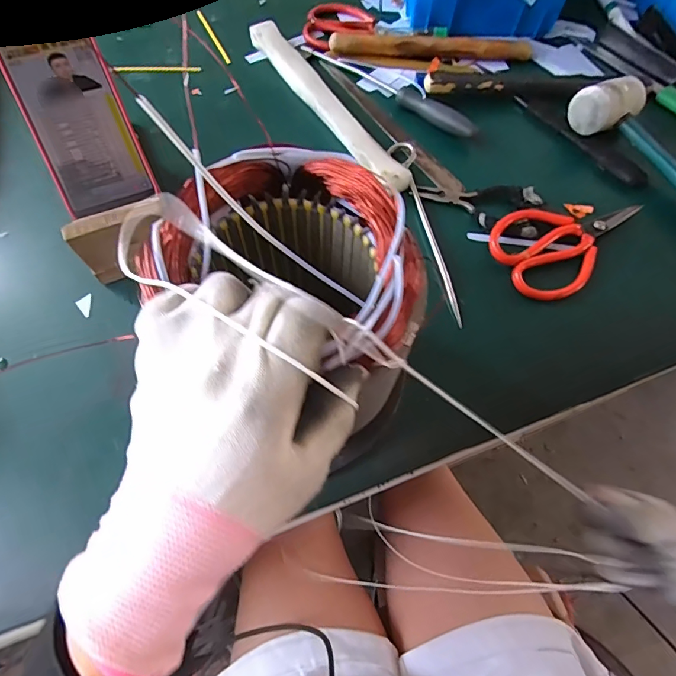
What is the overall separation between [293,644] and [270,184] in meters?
0.42

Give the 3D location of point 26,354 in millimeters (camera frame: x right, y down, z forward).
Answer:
(-273, 14, 383)

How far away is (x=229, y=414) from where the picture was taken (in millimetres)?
162

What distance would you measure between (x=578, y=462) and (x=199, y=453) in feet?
3.78

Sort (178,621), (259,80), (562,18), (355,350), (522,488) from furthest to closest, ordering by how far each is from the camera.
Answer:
(522,488)
(562,18)
(259,80)
(355,350)
(178,621)

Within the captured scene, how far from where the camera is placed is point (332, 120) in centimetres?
47.5

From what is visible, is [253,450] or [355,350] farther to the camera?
[355,350]

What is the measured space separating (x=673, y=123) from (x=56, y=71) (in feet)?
2.10

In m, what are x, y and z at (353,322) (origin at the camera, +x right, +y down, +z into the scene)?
(0.007, -0.007, 0.201)

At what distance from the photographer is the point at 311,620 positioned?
1.519 feet

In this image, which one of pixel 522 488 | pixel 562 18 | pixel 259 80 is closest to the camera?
pixel 259 80

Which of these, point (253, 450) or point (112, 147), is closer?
point (253, 450)

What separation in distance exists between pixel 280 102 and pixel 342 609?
577 mm

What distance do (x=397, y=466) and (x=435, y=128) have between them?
0.38 m

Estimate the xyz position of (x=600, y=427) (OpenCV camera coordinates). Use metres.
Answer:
(0.656, 0.224, 1.092)

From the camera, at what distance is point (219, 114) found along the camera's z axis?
1.648 feet

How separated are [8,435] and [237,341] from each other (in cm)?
31.1

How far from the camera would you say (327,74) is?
52.1 cm

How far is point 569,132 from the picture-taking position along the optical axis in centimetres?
48.0

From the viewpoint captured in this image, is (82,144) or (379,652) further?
(379,652)

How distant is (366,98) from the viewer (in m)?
0.51

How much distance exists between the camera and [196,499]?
0.524 ft

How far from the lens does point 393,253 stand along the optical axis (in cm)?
21.4
